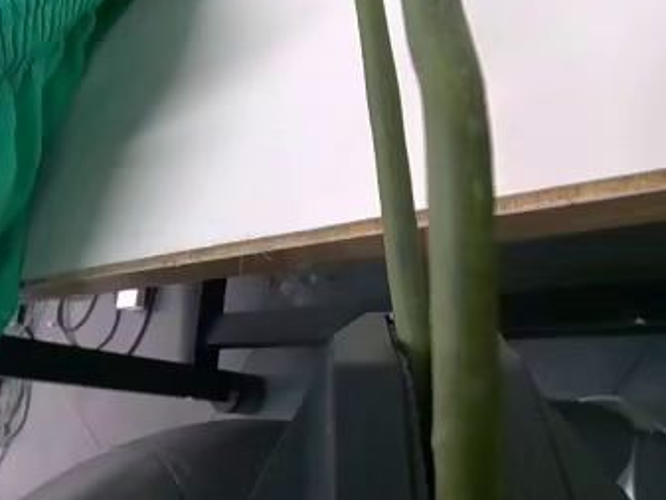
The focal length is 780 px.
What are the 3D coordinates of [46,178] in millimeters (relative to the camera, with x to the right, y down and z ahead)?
(-88, -22, 240)

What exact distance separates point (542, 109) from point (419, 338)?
0.08 meters

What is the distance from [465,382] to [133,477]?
436mm

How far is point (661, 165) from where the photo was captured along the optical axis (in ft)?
0.43

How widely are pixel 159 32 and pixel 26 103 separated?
0.136 ft

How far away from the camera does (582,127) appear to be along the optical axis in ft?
0.46

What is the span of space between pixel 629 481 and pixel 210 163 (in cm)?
37.6

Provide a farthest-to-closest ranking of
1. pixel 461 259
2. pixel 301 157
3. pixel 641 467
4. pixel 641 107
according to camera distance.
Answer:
pixel 641 467 → pixel 301 157 → pixel 641 107 → pixel 461 259

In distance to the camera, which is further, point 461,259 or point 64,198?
point 64,198

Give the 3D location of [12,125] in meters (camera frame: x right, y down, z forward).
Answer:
(-0.086, -0.034, 0.209)

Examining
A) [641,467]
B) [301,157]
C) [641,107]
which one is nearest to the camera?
[641,107]

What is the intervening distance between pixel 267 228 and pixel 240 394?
3.196ft

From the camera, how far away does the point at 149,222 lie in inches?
8.17

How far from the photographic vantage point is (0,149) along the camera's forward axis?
8.18 inches

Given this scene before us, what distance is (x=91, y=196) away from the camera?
224mm

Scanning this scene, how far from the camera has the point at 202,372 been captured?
107.9 cm

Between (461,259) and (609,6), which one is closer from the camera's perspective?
(461,259)

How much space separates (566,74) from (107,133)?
13.5cm

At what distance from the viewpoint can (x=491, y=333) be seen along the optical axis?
0.06 metres

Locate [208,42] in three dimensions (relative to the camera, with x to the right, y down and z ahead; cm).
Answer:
(-3.3, -5.5, 20.7)

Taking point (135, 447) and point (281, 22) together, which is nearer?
point (281, 22)

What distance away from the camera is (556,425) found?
72mm

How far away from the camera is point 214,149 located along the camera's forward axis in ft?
0.65
